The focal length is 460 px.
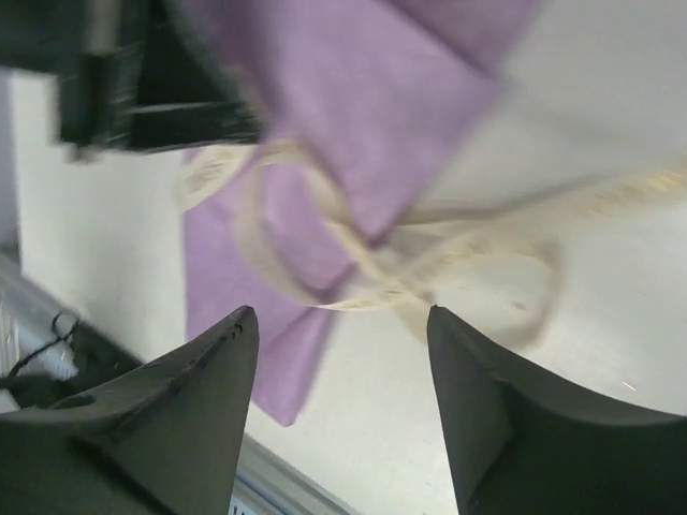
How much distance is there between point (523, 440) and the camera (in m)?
0.068

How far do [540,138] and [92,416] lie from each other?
0.252m

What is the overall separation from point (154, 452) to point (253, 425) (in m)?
0.397

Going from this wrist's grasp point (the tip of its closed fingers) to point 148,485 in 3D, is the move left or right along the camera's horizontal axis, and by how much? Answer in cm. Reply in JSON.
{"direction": "left", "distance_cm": 2.7}

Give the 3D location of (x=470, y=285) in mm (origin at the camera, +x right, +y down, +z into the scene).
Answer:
(81, 18, 292)

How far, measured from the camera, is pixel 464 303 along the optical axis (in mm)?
297

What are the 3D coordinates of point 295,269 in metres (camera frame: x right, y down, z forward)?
(-0.037, 0.009, 0.352)

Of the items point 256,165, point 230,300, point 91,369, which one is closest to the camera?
point 256,165

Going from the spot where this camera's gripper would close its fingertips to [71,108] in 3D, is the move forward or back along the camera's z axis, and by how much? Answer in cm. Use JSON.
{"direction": "forward", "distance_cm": 2.7}

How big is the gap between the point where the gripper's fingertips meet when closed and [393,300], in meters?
0.179

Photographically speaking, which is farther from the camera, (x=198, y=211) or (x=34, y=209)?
(x=34, y=209)

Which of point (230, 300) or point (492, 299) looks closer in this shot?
point (492, 299)

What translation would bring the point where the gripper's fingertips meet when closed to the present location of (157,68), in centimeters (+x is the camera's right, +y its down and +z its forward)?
(-7.9, -10.1, 4.8)

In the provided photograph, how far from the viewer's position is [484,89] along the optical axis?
0.254 metres

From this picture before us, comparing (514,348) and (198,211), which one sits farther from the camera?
(198,211)

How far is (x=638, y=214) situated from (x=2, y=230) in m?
0.785

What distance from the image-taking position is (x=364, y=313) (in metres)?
0.341

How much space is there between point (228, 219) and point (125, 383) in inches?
11.76

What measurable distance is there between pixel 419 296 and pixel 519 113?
13.1 cm

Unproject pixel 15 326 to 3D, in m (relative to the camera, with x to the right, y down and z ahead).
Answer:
(-0.490, 0.103, 0.672)

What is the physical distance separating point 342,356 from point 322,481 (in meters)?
0.132

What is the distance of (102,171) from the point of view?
46.6cm

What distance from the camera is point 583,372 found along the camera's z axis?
27.0 centimetres

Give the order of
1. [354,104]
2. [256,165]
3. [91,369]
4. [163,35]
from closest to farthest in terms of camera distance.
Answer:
[163,35] → [354,104] → [256,165] → [91,369]

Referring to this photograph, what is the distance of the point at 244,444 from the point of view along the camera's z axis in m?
0.450

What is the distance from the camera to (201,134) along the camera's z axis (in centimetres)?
23.3

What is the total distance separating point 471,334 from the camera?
11.3 cm
